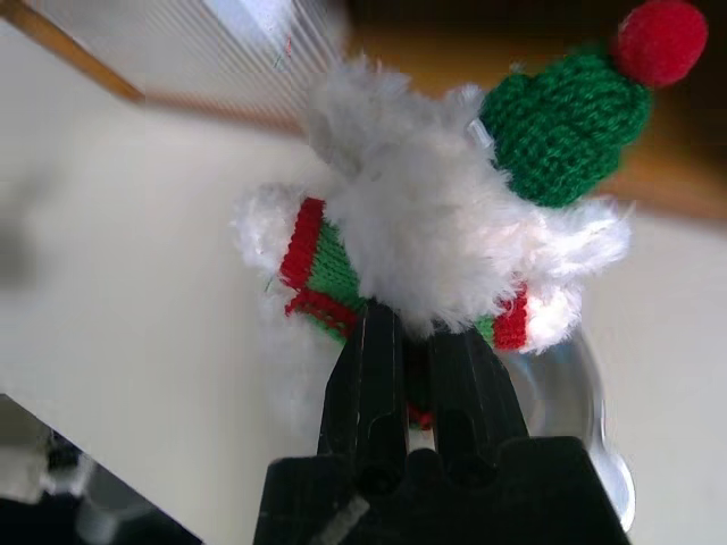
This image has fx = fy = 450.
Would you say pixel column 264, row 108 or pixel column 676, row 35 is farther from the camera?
Pixel column 264, row 108.
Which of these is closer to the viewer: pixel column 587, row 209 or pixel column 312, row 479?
Pixel column 312, row 479.
